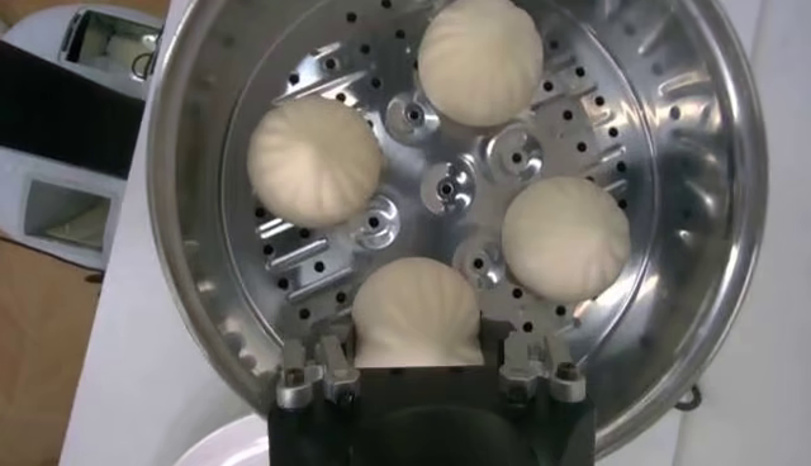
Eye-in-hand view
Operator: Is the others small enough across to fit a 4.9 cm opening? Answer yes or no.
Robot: No.
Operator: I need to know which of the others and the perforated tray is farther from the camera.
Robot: The perforated tray.
